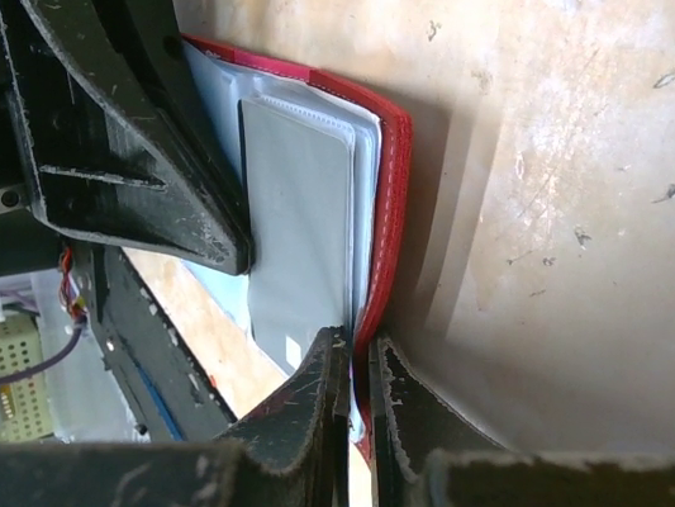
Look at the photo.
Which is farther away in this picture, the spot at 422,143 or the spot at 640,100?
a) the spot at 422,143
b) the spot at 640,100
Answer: a
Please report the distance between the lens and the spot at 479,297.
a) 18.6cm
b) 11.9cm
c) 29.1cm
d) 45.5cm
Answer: b
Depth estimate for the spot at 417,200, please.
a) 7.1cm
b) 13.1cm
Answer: b
